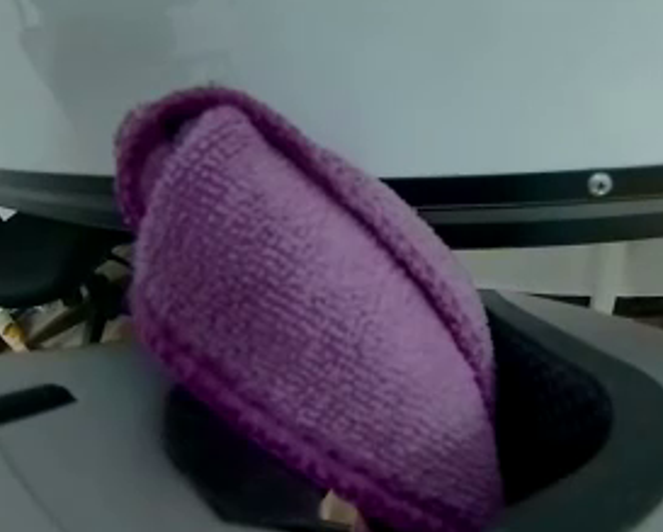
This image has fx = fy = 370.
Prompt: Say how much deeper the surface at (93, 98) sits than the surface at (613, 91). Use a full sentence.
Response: Compared with the surface at (613, 91), the surface at (93, 98) is farther from the lens by 195 mm.

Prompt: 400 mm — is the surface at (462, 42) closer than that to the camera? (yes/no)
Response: Yes.

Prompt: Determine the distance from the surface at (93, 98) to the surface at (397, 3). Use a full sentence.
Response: The straight-line distance between the surface at (93, 98) and the surface at (397, 3) is 355 mm.

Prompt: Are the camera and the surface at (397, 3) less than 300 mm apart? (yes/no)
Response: Yes.

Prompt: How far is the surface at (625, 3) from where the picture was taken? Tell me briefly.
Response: The depth of the surface at (625, 3) is 140 mm.

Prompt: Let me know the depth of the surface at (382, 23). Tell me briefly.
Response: The surface at (382, 23) sits 214 mm from the camera.

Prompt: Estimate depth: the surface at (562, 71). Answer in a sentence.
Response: The distance from the camera to the surface at (562, 71) comes out to 182 mm.

